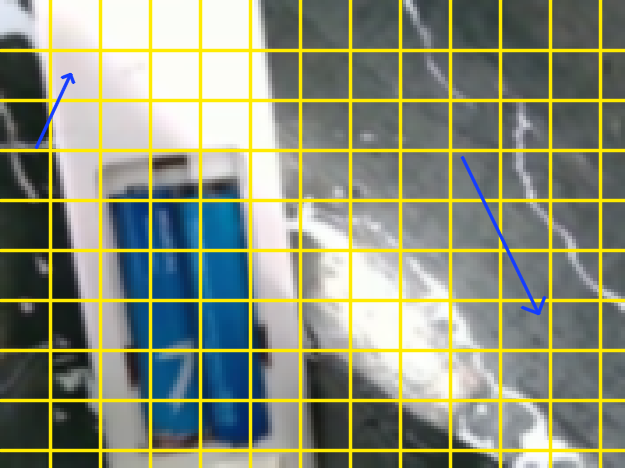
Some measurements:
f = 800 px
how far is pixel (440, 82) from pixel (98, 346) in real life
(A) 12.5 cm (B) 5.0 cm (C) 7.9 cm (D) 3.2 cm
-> C
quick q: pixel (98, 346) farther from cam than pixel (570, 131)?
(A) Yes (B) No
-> B
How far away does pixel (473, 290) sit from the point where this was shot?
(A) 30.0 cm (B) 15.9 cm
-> B
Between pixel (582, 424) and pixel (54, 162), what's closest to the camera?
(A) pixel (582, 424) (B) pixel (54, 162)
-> B
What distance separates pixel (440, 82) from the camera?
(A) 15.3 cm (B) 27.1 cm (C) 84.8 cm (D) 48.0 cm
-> A
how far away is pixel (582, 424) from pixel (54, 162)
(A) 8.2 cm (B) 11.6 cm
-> B
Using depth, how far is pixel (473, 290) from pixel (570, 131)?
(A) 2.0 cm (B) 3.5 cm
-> B
